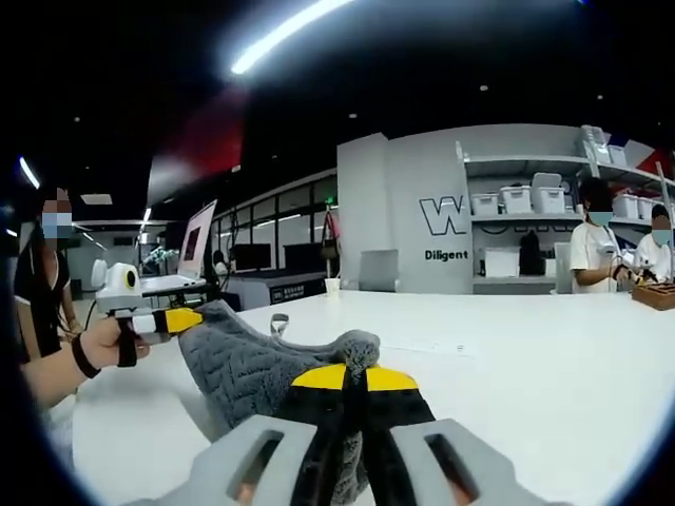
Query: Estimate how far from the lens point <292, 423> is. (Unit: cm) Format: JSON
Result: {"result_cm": 5.4}
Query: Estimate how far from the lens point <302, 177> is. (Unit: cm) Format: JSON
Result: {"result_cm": 412.7}
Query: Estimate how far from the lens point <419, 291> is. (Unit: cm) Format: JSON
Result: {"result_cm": 268.4}
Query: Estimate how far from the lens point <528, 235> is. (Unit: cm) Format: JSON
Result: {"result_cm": 176.9}
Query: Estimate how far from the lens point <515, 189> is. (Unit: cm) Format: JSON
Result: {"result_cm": 149.6}
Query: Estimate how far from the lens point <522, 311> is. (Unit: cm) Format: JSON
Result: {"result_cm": 53.0}
